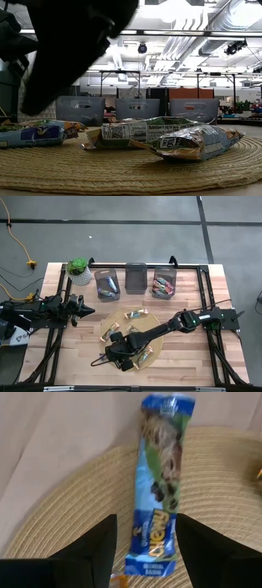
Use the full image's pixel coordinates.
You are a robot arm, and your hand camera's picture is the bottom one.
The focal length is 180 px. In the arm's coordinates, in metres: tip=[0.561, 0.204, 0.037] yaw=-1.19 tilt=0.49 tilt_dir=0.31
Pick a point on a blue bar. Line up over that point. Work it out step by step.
Blue bar: pixel (160, 495)
Where the gripper would land: (141, 519)
Error right in the picture ~ 0.013 m
Error up in the picture ~ 0.017 m
Picture right, in the arm's axes = (cos(yaw), sin(yaw)) = (cos(-1.19), sin(-1.19)) = (0.372, -0.928)
Picture up, in the arm's axes = (-sin(yaw), cos(yaw)) = (0.928, 0.372)
Move = error right * picture right + error up * picture up = 0.013 * (0.372, -0.928) + 0.017 * (0.928, 0.372) = (0.021, -0.006) m
Target = tip + move = (0.561, 0.204) + (0.021, -0.006) = (0.582, 0.198) m
Length of the move = sqrt(0.021**2 + (-0.006)**2) = 0.022 m
Already lined up (within 0.02 m)? 0.022 >= 0.02, so no
